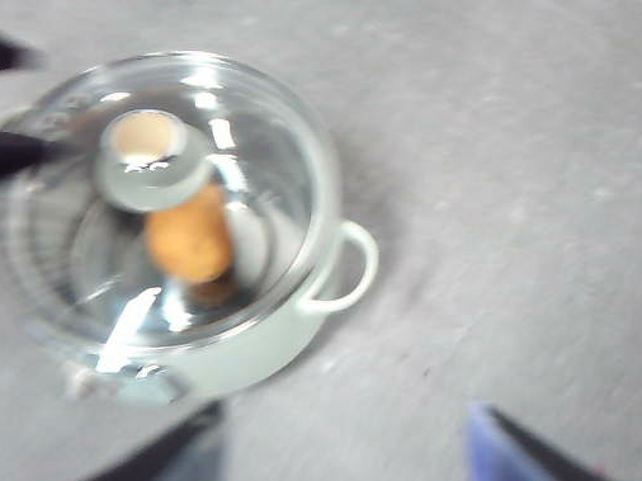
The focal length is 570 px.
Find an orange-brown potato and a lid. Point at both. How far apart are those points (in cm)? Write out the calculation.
Orange-brown potato: at (189, 244), depth ≈ 42.4 cm
Lid: at (183, 216), depth ≈ 42.0 cm
Difference across the image ≈ 2.0 cm
Depth difference = 42.4 − 42.0 = 0.4 cm
Total distance = √(difference across the image² + depth difference²) = √(2.0² + 0.4²) = 2.0 cm
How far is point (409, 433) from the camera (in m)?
0.475
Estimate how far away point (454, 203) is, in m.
0.559
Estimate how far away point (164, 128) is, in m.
0.351
